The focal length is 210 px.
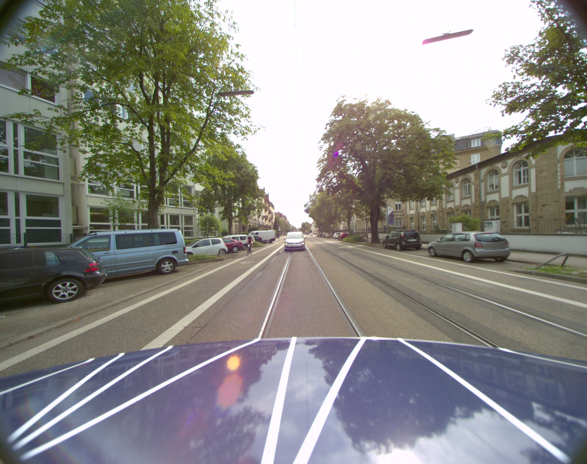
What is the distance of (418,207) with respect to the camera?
32.2 m

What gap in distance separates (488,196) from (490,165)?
3.00 m

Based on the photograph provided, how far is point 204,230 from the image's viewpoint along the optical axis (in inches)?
1160

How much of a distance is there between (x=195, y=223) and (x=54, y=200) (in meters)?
13.6

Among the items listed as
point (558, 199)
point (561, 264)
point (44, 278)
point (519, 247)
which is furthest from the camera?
point (558, 199)

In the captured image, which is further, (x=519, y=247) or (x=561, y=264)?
(x=519, y=247)

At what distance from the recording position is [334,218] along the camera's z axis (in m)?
56.3

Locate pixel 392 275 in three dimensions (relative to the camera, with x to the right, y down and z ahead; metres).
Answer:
(3.60, 1.52, 7.61)

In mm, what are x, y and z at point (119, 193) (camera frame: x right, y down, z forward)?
(-12846, -2968, 15068)

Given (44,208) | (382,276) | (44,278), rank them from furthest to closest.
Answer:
(44,208)
(382,276)
(44,278)

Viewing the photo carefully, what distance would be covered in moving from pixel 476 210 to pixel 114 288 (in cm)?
2970

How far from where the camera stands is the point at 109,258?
24.7ft

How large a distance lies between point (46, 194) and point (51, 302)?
11222 millimetres

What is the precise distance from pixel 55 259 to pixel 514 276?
1426 centimetres

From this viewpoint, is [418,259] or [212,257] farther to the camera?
[212,257]

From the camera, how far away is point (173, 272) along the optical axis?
894 cm

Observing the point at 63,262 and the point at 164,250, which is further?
the point at 164,250

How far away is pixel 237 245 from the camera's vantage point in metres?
18.6

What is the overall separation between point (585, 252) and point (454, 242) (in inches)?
194

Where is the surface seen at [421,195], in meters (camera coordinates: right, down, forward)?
(10.46, -3.17, 17.01)

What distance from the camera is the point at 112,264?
7.58 meters

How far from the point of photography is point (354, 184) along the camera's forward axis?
2703cm

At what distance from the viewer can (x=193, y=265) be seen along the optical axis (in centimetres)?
1153
